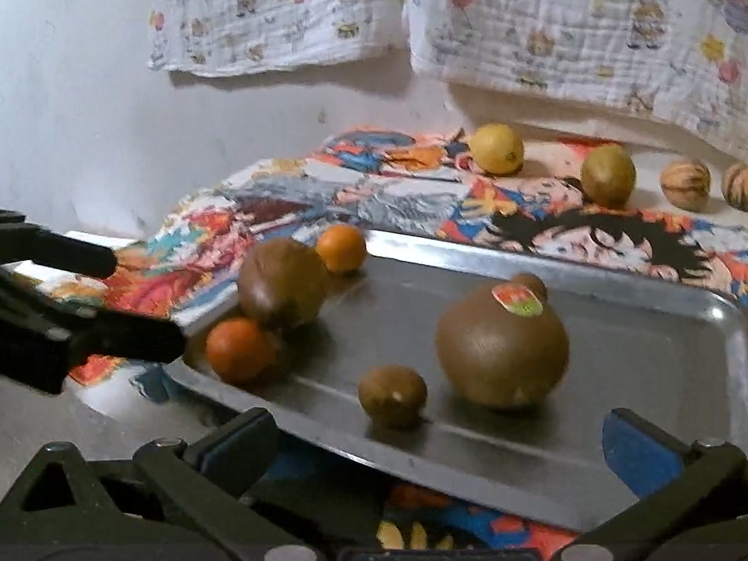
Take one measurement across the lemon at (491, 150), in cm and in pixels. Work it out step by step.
Physical size ~ 6.0 cm
Edges: (468, 150), (524, 150)
Size in the image = 524 - 468 = 56 px
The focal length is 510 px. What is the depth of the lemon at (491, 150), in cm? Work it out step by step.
Depth = focal length * physical size / size in the image = 510 * 6.0 / 56 = 54.6 cm
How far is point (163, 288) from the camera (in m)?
0.34
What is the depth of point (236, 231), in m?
0.40
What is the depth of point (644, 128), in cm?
53.0
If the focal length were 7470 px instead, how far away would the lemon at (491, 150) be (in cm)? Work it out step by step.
Depth = focal length * physical size / size in the image = 7470 * 6.0 / 56 = 800.4 cm
